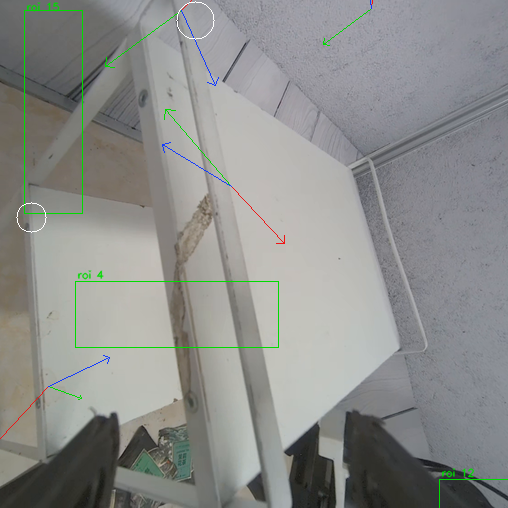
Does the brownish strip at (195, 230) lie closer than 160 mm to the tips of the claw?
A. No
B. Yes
B
